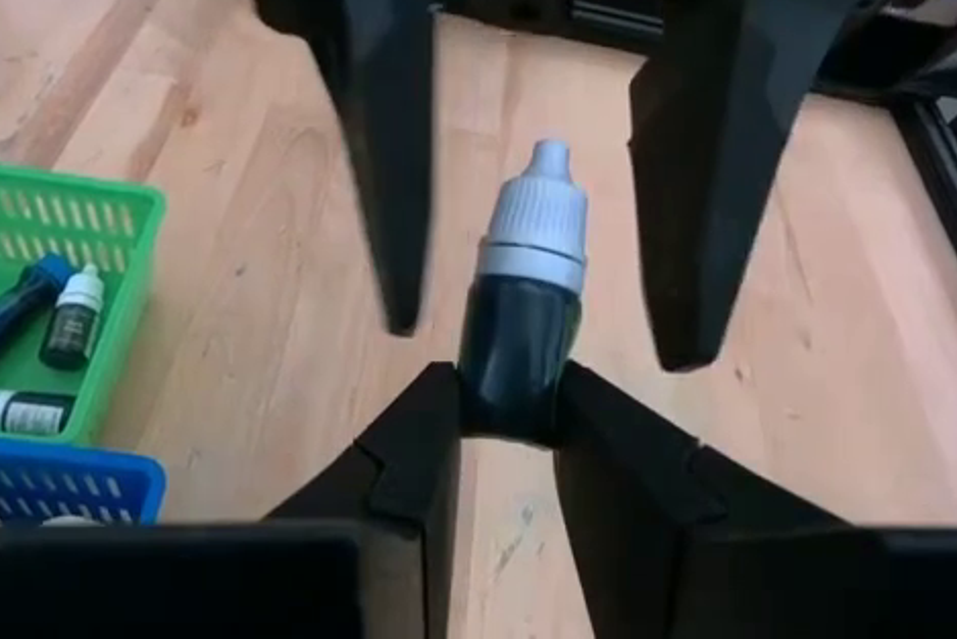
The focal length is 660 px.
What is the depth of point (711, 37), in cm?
10.2
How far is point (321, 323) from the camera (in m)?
0.312
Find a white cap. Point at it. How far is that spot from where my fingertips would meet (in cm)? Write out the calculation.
Where the fingertips would meet: pixel (503, 387), depth ≈ 10.9 cm
White cap: pixel (531, 248), depth ≈ 9.9 cm
Forward = object depth - fingertip depth = 9.9 - 10.9 = -1.0 cm
Right of the fingertips ≈ 0.3 cm
Down from the fingertips ≈ -2.3 cm
Total distance = √(forward² + right² + down²) = √((-1.0)² + 0.3² + (-2.3)²) = 2.5 cm
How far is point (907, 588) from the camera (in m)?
0.035
